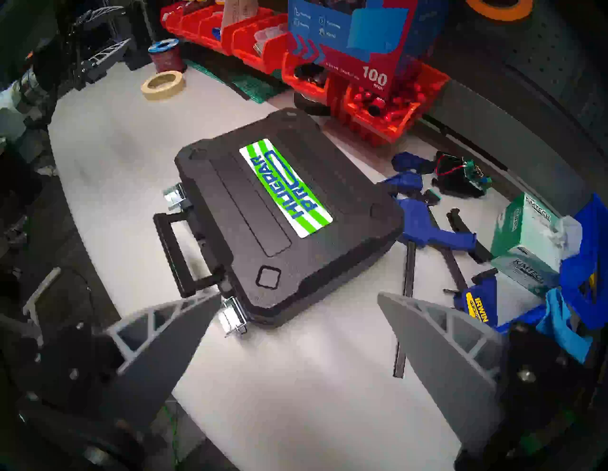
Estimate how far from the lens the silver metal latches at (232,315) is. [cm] 25.5
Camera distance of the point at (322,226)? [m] 0.250
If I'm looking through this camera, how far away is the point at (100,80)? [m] 0.624
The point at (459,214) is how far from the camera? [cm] 39.4
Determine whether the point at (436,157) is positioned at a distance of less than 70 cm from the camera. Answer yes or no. Yes.
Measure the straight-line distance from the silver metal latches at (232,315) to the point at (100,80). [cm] 94.9
